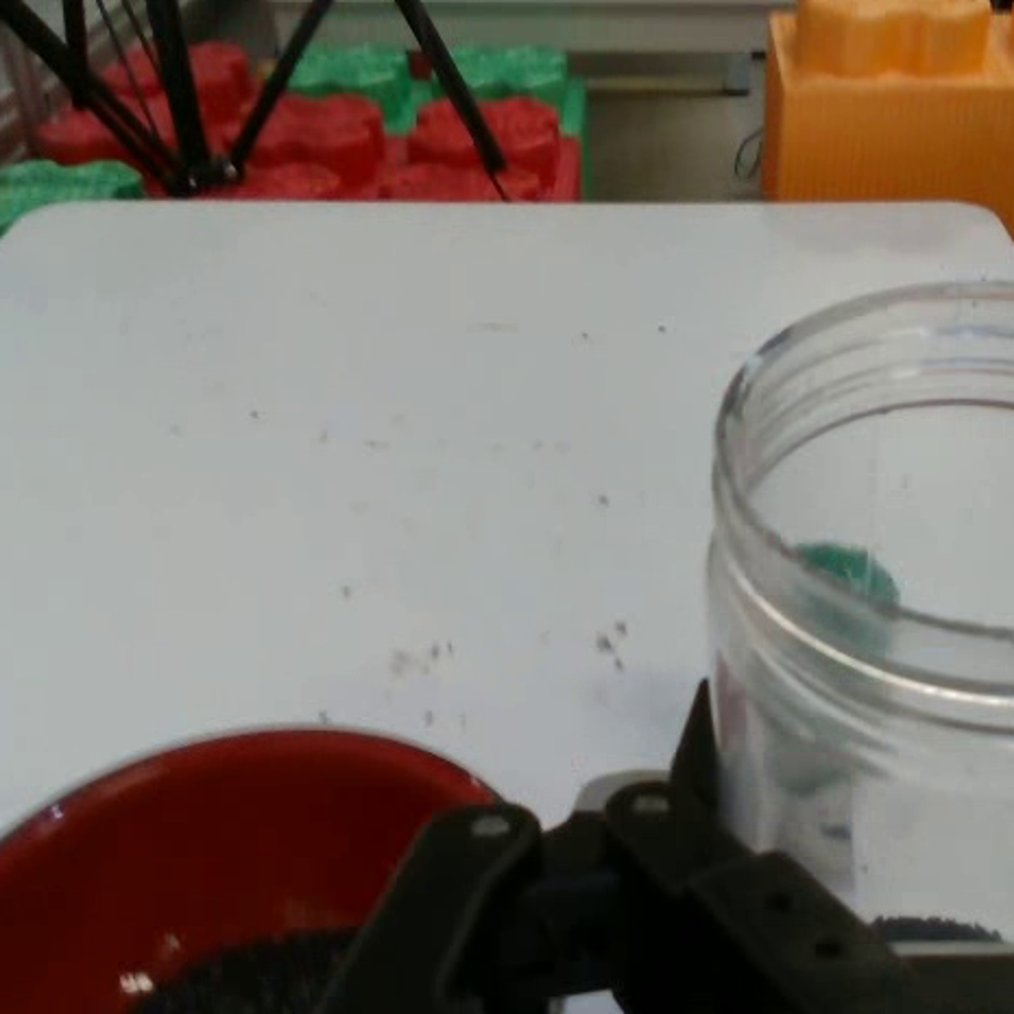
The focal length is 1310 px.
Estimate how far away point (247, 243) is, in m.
0.770
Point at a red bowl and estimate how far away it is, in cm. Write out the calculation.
Location: (208, 847)
Edges: (168, 753), (249, 941)
Size in pixels = sqrt((249 - 168)^2 + (941 - 753)^2) = 205 px
Actual size ≈ 6.0 cm
Depth = focal length * actual size / size in pixels = 1310 * 6.0 / 205 = 38.3 cm
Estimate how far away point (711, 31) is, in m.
1.281
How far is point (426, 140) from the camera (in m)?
1.049
